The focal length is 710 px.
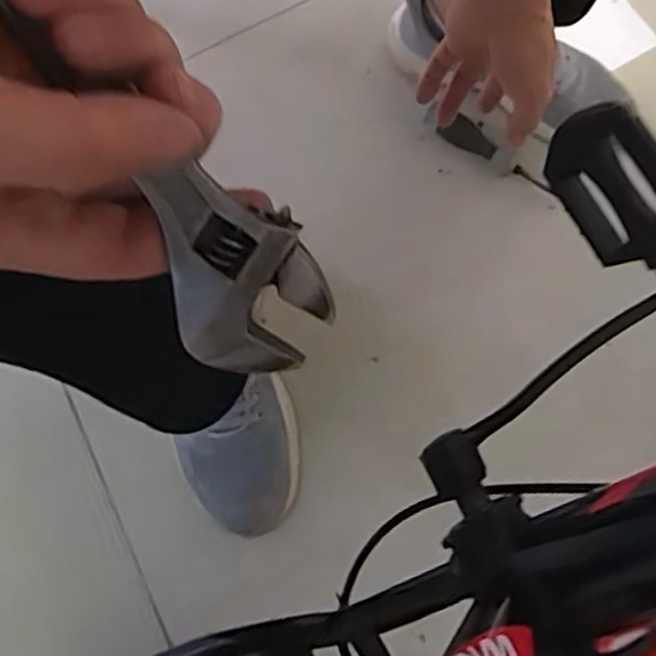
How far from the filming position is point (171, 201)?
9.19 inches

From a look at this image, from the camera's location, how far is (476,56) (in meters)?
0.525

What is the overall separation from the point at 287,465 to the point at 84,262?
46.6 centimetres

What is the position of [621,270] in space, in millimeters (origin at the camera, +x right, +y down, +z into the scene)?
(308, -57, 710)

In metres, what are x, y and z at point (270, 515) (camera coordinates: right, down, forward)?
(-0.043, 0.154, 0.662)

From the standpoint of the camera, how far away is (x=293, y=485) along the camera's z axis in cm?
67.9

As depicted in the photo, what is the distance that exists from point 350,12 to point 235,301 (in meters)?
0.783

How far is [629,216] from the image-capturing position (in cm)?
37.0

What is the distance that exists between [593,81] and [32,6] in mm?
609

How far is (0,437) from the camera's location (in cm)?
107.6

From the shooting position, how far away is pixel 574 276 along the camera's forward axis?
76.2 centimetres

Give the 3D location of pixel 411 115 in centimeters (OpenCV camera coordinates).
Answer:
(8.8, -23.0, 74.1)

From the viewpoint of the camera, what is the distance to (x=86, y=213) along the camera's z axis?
0.752ft

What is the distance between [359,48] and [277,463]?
1.812 ft

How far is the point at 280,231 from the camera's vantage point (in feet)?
0.759

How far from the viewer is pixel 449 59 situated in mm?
545
